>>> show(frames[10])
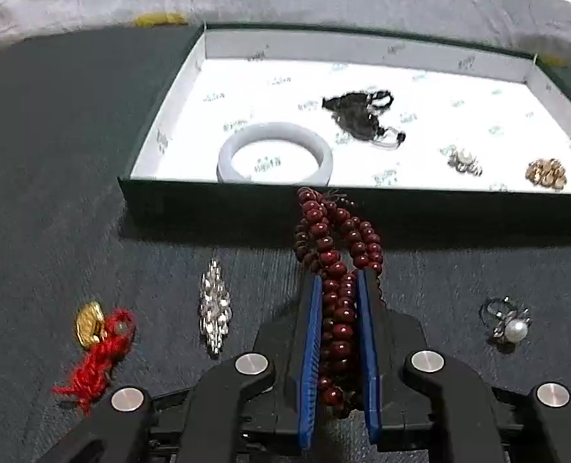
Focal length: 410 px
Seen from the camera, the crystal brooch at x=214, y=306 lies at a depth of 18 cm.
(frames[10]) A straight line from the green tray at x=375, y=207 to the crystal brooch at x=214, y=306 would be 9 cm long.
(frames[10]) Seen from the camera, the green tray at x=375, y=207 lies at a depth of 19 cm.
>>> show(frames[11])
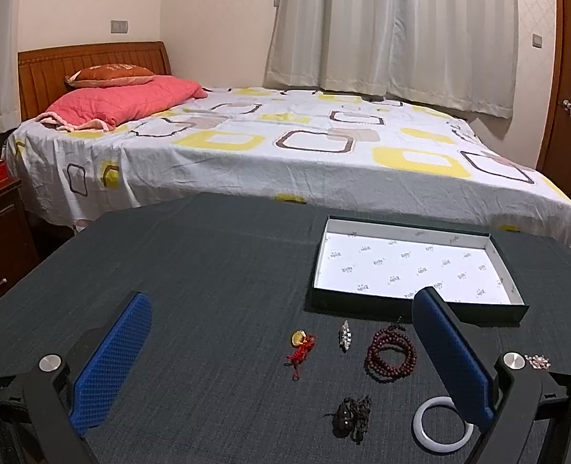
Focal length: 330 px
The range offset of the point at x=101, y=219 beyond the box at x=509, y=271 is 17 cm.
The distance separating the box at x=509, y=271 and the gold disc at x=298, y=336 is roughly 37 cm.
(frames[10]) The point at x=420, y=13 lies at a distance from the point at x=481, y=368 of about 47 cm.
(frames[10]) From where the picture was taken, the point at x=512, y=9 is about 44 cm away.
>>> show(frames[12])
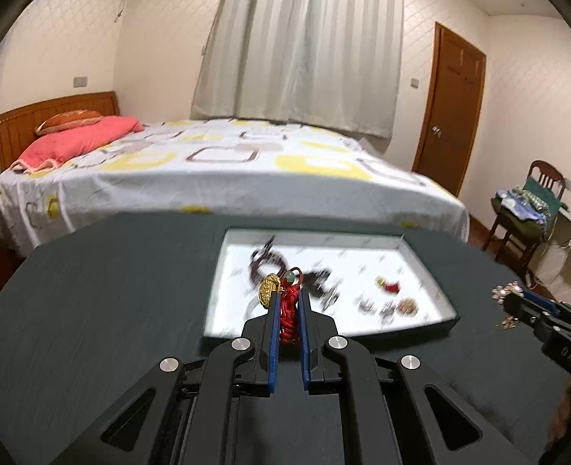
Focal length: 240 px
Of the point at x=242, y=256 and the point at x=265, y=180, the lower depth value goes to the point at x=242, y=256.
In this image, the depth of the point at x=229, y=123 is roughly 146 cm.
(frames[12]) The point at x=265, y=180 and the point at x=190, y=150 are 37 cm apart.
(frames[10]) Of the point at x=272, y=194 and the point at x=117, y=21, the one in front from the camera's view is the point at x=272, y=194.
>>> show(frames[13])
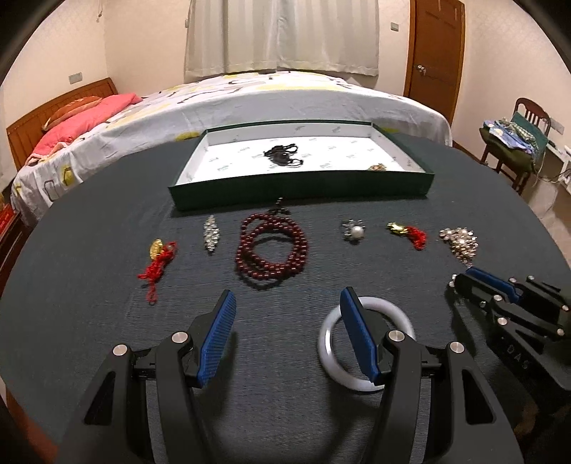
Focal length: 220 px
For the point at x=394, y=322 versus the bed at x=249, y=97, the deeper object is the bed at x=249, y=97.
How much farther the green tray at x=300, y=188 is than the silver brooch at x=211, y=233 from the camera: 3 cm.
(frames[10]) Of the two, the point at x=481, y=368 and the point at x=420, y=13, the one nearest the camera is the point at x=481, y=368.
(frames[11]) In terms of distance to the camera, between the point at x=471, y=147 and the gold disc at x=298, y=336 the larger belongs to the point at x=471, y=147.
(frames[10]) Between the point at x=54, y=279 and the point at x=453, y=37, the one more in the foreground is the point at x=54, y=279.
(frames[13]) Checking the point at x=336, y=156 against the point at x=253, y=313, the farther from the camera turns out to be the point at x=336, y=156.
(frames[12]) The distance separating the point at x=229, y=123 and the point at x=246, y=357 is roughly 164 cm.
